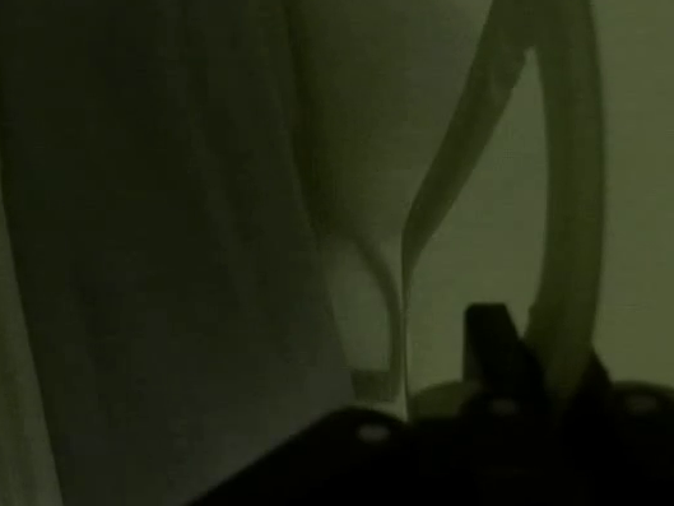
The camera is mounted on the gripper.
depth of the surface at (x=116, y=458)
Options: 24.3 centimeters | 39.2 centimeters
39.2 centimeters
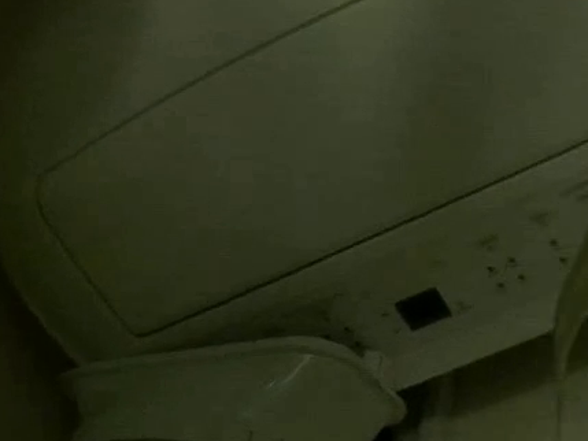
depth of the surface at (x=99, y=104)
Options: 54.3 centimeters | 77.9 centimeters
54.3 centimeters
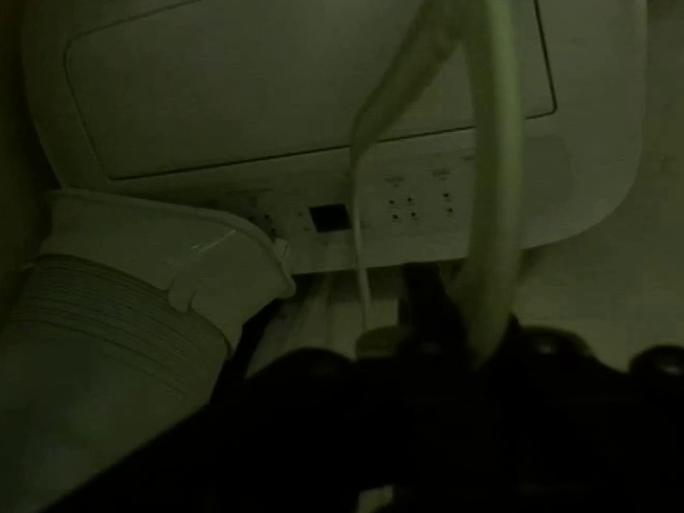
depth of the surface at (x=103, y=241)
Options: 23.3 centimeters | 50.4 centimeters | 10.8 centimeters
50.4 centimeters
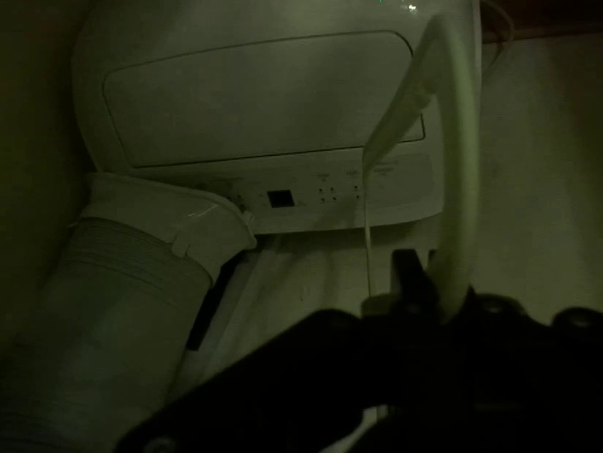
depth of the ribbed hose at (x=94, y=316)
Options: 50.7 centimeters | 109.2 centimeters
50.7 centimeters
